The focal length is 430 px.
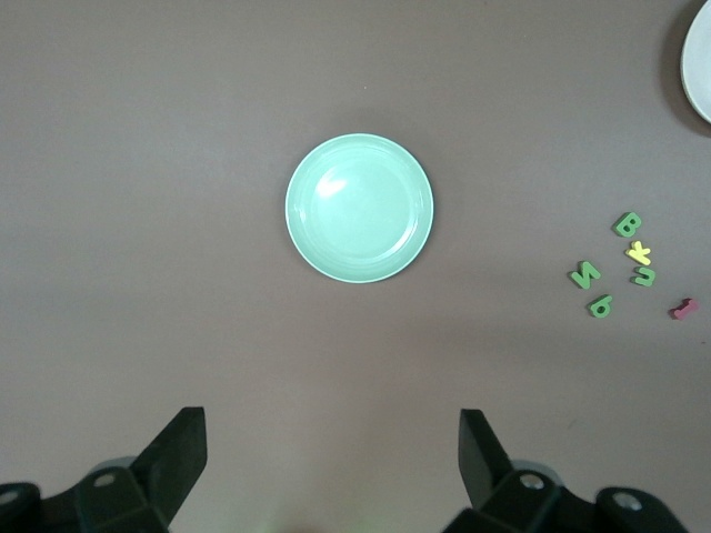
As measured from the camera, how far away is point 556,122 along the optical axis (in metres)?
0.575

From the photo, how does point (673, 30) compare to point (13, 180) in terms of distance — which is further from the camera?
point (13, 180)

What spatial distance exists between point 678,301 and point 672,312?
0.017m

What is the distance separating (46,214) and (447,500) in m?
0.740

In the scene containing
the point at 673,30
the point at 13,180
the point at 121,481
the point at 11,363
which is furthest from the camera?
the point at 11,363

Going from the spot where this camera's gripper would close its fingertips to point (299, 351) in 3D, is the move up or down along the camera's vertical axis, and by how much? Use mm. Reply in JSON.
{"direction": "down", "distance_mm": 57}

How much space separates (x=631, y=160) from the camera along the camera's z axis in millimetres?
577

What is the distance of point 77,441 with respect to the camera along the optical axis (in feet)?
2.220

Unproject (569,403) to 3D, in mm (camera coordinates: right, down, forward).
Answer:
(310, 195, 631)

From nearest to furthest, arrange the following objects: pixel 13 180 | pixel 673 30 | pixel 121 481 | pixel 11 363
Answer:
pixel 121 481
pixel 673 30
pixel 13 180
pixel 11 363

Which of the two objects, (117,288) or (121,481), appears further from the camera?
(117,288)

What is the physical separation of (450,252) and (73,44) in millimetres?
596

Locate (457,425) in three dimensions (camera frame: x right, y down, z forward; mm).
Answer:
(147, 232, 644)

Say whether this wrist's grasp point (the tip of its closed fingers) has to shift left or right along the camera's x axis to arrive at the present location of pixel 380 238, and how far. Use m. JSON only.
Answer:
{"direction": "right", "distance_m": 0.040}

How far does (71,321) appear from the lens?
2.127 feet

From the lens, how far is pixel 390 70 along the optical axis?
57.5cm

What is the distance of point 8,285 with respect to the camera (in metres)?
0.645

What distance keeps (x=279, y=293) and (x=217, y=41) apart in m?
0.356

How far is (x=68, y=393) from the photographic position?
66.5 centimetres

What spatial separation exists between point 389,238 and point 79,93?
48.0 cm

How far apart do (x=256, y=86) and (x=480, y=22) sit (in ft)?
1.017

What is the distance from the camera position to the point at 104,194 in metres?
0.618

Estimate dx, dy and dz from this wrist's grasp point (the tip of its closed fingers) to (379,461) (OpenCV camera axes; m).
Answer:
(0.041, 0.229, 0.493)

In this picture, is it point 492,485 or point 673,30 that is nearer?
point 492,485

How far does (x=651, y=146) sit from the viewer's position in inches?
22.55

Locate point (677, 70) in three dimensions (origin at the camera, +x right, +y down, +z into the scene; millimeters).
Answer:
(415, -262, 558)

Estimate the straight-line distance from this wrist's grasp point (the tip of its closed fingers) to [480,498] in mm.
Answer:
61
